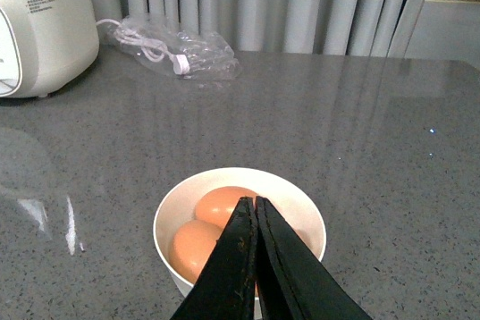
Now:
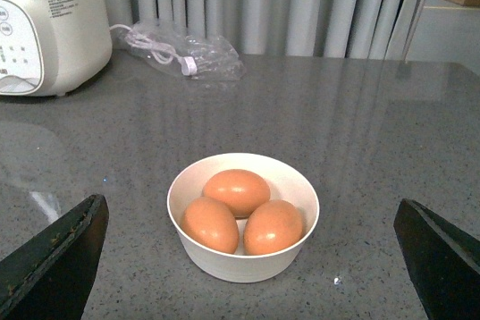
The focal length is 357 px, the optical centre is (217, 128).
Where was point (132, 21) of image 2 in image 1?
[121, 17]
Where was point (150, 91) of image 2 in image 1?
[139, 92]
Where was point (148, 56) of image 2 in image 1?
[138, 54]
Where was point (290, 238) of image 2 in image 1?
hidden
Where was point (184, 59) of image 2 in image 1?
[176, 57]
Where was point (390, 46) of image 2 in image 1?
[392, 44]
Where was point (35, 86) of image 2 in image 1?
[13, 87]
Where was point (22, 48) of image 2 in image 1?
out of view
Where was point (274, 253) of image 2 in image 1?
hidden
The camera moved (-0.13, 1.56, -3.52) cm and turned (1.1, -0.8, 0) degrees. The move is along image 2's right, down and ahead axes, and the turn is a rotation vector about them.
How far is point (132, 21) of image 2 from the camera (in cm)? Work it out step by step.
Same point in image 1: (121, 17)
Lens distortion: small
Without the rotation = (121, 17) rotated by (-1.1, 0.8, 0) degrees = (127, 25)
Parallax in x = 127 − 132 = -5 px, too small to triangulate
Estimated depth ≈ 73.6 cm
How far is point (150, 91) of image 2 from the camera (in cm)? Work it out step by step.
Same point in image 1: (139, 92)
Lens distortion: small
Without the rotation = (139, 92) rotated by (-1.1, 0.8, 0) degrees = (144, 99)
Parallax in y = 99 − 91 = 8 px, too small to triangulate
Estimated depth ≈ 56.4 cm
